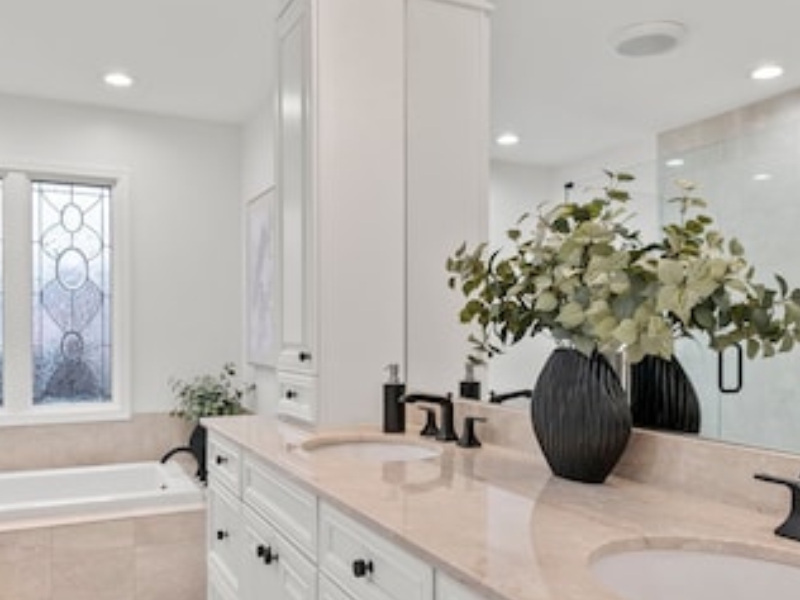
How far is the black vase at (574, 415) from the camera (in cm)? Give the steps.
Endpoints: (581, 350), (581, 483)
Physical size ≈ 26.9 cm
Apparent size = 483 - 350 = 133 px
Focal length ≈ 710 px
Distance from the camera = focal length * physical size / apparent size = 710 * 26.9 / 133 = 143.6 cm
